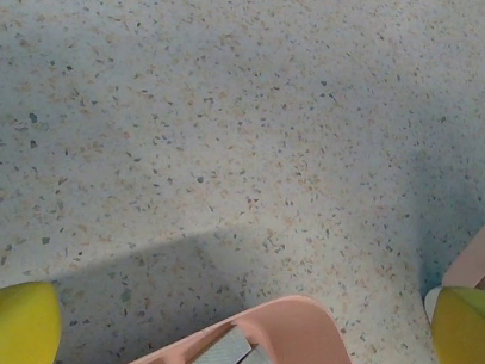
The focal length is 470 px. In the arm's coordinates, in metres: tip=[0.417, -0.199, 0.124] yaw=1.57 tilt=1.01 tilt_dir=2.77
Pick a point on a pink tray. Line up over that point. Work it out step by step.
Pink tray: pixel (316, 344)
Where the gripper would land: (104, 332)
Gap right in the picture ≈ 0.079 m
Gap up in the picture ≈ -0.003 m
Picture right, in the arm's axes = (cos(yaw), sin(yaw)) = (cos(1.57), sin(1.57)) = (0.001, 1.000)
Picture up, in the arm's axes = (-sin(yaw), cos(yaw)) = (-1.000, 0.001)
Move = gap right × picture right + gap up × picture up = 0.079 × (0.001, 1.000) + (-0.003) × (-1.000, 0.001) = (0.003, 0.079) m
Target = tip + move = (0.417, -0.199) + (0.003, 0.079) = (0.420, -0.120) m
Length of the move = √(0.003² + 0.079²) = 0.079 m
Lined up before the move (within 0.02 m)? 0.079 ≥ 0.02, so no
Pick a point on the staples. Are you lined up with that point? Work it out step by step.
Staples: pixel (221, 357)
Where the gripper would land: (104, 332)
Gap right in the picture ≈ 0.049 m
Gap up in the picture ≈ -0.008 m
Picture right, in the arm's axes = (cos(yaw), sin(yaw)) = (cos(1.57), sin(1.57)) = (0.001, 1.000)
Picture up, in the arm's axes = (-sin(yaw), cos(yaw)) = (-1.000, 0.001)
Move = gap right × picture right + gap up × picture up = 0.049 × (0.001, 1.000) + (-0.008) × (-1.000, 0.001) = (0.008, 0.049) m
Target = tip + move = (0.417, -0.199) + (0.008, 0.049) = (0.425, -0.150) m
Length of the move = √(0.008² + 0.049²) = 0.050 m
Lined up (within 0.02 m)? 0.050 ≥ 0.02, so no
